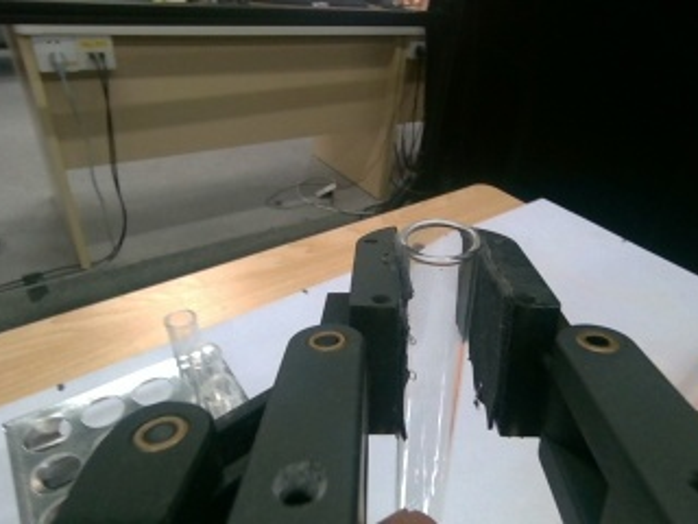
How far does the camera sit from the spot at <395, 103>?
(1) 0.92 metres (2) 1.86 metres
Answer:
2
Please compute the straight-line distance between the spot at <354, 306> and the spot at <177, 123>.
(1) 1.57 metres (2) 6.35 metres (3) 3.16 metres
Answer:
1
How far is the spot at <177, 123> from me, looking through this camera?
(1) 0.85 metres (2) 0.48 metres (3) 0.28 metres (4) 1.50 metres
Answer:
4
